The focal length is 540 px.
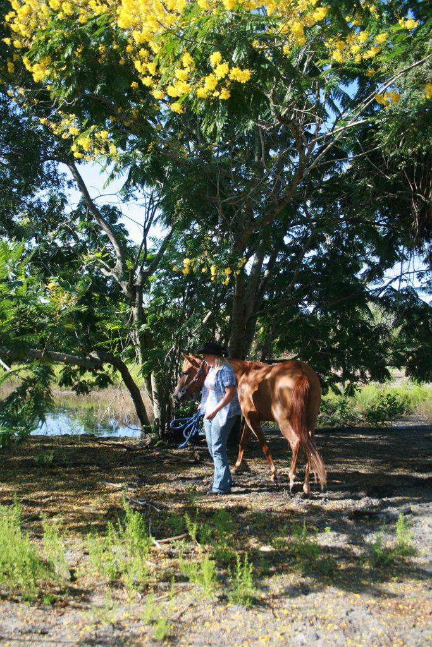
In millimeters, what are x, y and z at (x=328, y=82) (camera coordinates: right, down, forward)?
(1568, -3361, 7527)

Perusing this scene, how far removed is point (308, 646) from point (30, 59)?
26.8 ft

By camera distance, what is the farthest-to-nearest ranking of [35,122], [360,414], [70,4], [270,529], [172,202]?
1. [360,414]
2. [35,122]
3. [172,202]
4. [70,4]
5. [270,529]

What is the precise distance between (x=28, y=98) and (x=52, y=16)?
2522 millimetres

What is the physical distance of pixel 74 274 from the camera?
24.4 ft

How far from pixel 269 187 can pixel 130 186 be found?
218 cm

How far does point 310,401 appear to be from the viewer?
6.62 m

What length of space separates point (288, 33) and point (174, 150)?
81.5 inches

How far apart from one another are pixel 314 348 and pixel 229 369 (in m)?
3.51

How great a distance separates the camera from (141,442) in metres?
9.74

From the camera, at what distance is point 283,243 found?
30.4ft

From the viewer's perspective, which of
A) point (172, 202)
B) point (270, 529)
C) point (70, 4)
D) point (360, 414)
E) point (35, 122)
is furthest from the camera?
point (360, 414)

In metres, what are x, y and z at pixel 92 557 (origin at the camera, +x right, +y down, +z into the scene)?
(-0.94, 1.79, 4.12)

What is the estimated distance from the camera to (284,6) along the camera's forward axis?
5.93 m

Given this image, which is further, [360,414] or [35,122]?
[360,414]

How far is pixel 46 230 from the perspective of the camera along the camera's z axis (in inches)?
432

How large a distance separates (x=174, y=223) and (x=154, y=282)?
114cm

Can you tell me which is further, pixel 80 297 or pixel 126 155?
pixel 126 155

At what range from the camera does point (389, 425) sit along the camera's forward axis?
14148 millimetres

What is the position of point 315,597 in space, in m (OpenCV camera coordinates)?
(0.70, 1.93, 3.81)

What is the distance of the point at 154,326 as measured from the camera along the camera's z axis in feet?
29.8

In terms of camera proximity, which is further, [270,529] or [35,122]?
[35,122]

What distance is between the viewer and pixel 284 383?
6.77 metres
